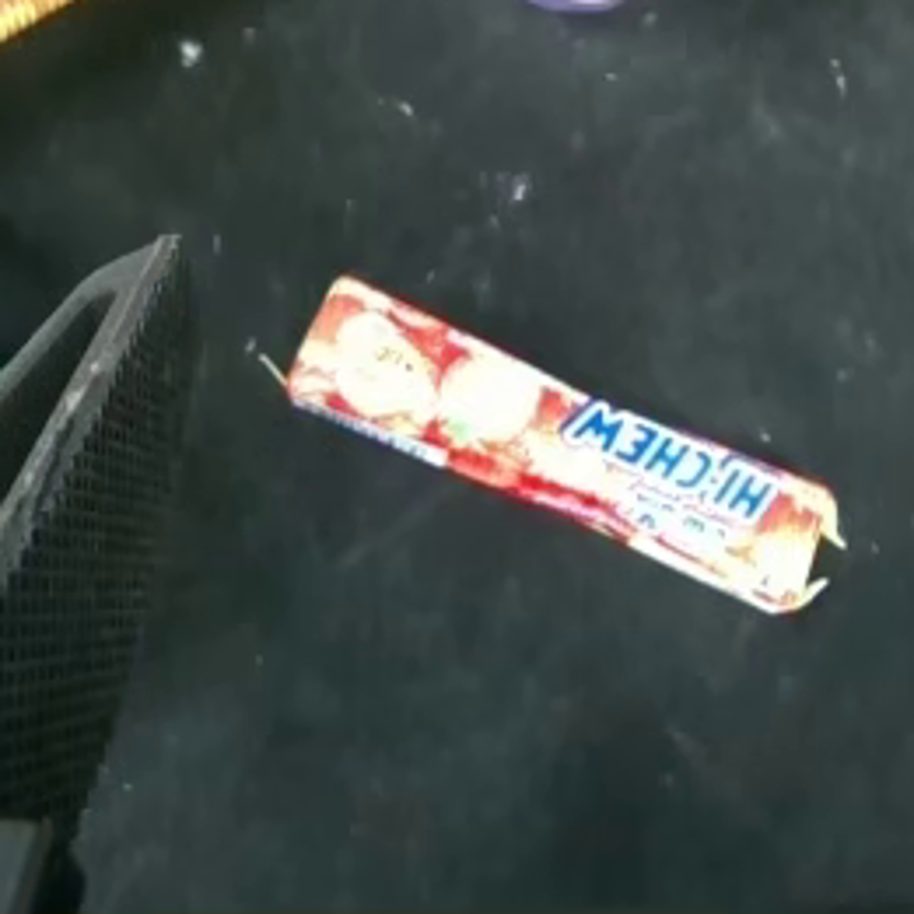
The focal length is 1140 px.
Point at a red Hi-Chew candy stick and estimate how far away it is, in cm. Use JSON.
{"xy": [565, 442], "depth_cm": 25.2}
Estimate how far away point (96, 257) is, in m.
0.27
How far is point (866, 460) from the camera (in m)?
0.28
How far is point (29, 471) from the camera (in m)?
0.08
